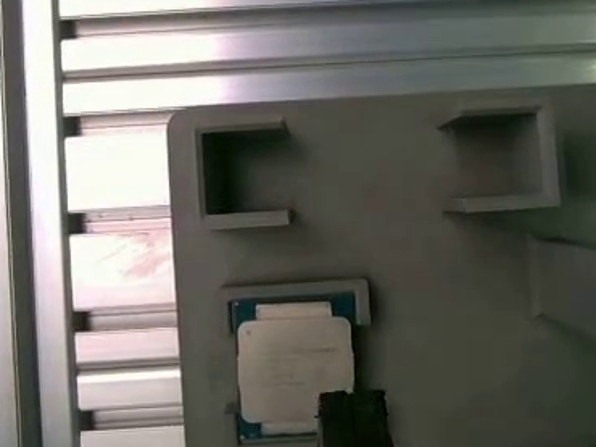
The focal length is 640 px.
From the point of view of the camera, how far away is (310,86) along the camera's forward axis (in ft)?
0.85

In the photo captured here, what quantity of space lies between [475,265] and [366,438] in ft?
0.45

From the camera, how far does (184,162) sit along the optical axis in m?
0.26

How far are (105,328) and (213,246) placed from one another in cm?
5.7

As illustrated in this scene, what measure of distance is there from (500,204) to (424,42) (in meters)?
0.08

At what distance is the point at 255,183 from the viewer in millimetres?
256

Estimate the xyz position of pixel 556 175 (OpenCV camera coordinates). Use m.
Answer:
(0.088, -0.017, 0.216)

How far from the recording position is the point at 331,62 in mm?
260

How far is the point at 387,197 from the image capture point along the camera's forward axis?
0.839 feet

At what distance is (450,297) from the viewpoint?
0.846 feet

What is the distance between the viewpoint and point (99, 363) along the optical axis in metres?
0.27

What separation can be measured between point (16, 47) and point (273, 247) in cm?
13.3

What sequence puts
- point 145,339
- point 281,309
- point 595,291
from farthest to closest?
point 145,339, point 281,309, point 595,291

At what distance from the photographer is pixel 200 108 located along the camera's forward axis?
0.26m

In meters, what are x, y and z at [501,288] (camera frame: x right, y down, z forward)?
(0.082, 0.026, 0.258)

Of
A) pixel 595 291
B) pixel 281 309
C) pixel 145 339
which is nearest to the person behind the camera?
pixel 595 291

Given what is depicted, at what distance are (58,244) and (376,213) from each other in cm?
12.9

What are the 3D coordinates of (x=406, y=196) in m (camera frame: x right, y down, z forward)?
(0.044, -0.011, 0.256)

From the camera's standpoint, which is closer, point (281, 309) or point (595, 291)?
point (595, 291)

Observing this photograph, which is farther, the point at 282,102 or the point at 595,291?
the point at 282,102

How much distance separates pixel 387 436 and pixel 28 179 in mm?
189

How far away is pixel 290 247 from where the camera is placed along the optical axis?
0.26m
